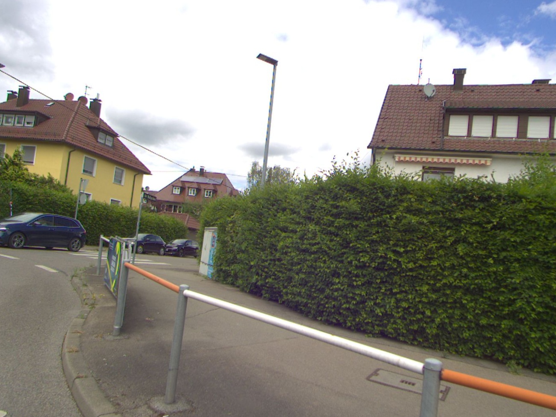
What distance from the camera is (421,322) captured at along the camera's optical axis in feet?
21.0

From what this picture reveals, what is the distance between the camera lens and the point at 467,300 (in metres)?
6.13

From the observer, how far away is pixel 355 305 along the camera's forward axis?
268 inches

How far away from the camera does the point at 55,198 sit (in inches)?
967

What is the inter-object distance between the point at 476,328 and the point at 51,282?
28.2 feet

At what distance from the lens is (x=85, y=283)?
8828 mm

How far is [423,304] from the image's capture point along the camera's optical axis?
636 centimetres

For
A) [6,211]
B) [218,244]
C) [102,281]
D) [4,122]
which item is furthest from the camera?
[4,122]

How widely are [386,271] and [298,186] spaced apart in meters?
3.09

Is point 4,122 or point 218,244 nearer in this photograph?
point 218,244

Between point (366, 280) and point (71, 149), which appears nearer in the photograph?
point (366, 280)

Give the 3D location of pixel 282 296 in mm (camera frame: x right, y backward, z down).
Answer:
(104, -8914, 1814)

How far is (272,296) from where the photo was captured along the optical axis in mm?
9323

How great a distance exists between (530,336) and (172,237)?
3265 cm

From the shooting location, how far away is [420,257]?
252 inches

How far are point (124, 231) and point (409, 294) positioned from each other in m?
27.0

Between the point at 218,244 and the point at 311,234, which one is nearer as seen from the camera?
the point at 311,234

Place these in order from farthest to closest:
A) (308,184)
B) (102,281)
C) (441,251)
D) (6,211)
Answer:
(6,211), (102,281), (308,184), (441,251)

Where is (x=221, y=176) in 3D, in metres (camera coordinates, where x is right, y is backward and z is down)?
(-8.57, -65.23, -4.64)

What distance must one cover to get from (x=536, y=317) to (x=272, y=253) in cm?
505

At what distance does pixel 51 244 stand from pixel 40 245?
56 centimetres

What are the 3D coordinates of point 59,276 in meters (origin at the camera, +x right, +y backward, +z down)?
(-5.41, -10.42, 1.64)

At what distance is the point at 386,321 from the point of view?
262 inches
